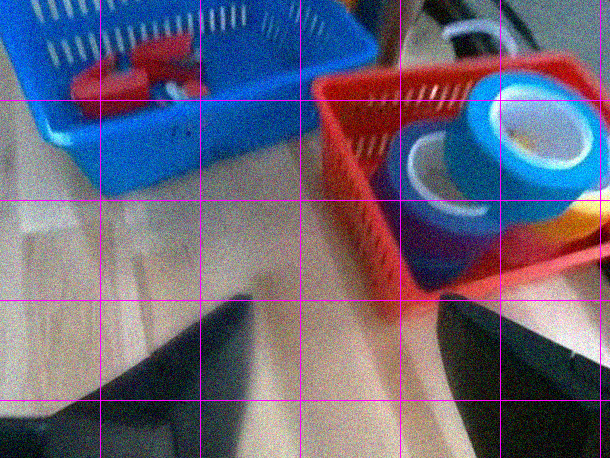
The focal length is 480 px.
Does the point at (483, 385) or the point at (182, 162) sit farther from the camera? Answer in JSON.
{"value": "point at (182, 162)"}
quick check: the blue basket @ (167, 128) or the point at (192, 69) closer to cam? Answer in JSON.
{"value": "blue basket @ (167, 128)"}
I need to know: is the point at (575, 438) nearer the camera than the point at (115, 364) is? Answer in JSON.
{"value": true}
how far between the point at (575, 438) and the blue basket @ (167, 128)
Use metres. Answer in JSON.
{"value_m": 0.184}
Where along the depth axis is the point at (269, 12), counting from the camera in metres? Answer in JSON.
{"value_m": 0.291}
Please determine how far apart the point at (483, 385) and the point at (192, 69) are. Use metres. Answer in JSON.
{"value_m": 0.230}
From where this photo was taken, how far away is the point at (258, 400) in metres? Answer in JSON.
{"value_m": 0.191}
